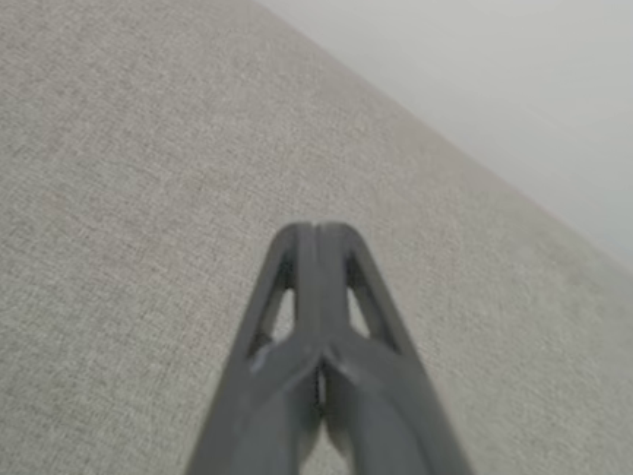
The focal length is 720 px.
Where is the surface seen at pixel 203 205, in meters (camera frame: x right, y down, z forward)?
(-0.045, -0.014, 0.290)

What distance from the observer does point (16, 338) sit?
0.699ft

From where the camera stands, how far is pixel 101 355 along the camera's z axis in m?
0.226

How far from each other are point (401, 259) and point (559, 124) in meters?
0.437

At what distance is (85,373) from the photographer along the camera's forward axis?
0.220 metres

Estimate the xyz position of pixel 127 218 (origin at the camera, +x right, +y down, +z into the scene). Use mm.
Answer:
(-68, -8, 263)

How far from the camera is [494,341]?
34.7 cm

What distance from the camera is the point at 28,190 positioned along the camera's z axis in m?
0.245

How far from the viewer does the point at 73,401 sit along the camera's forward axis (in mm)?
213

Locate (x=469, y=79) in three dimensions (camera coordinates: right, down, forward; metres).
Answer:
(0.149, -0.155, 0.689)

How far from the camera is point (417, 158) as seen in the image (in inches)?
17.25

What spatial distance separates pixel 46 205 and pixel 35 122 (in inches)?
1.57

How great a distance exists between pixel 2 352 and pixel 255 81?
0.696 ft

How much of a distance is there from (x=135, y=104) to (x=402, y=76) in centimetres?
43.3

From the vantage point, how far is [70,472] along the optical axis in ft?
0.664

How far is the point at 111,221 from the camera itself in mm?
258

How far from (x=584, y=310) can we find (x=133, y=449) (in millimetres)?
301

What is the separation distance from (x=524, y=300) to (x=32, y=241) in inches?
10.17
